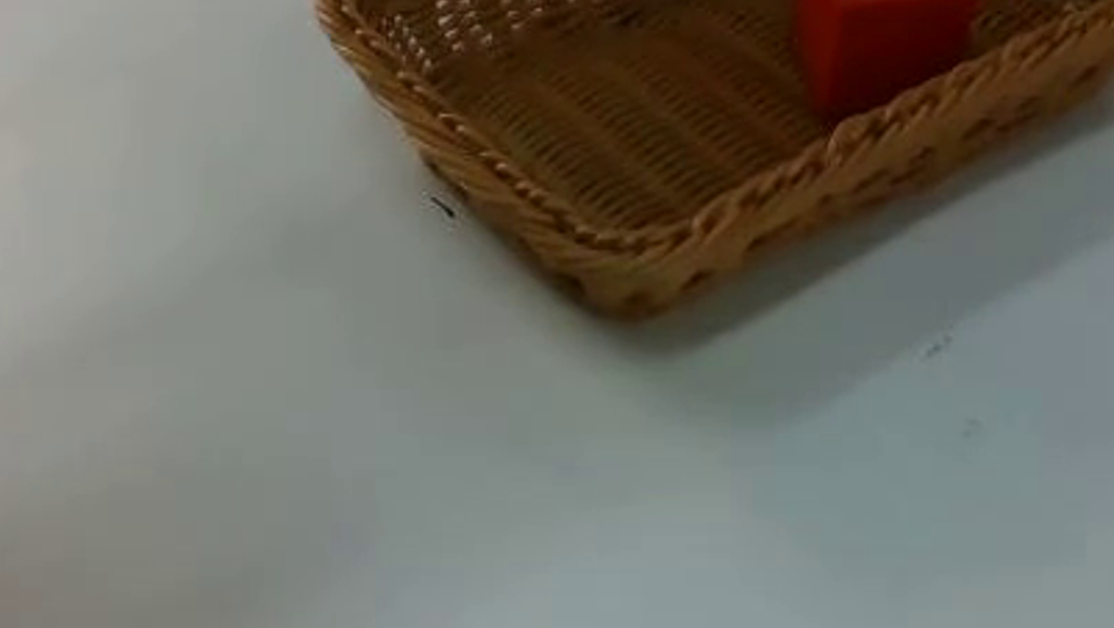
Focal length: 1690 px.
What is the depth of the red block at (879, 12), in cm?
59.1
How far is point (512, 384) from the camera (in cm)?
55.2
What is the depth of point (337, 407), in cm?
54.9
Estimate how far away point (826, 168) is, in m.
0.53
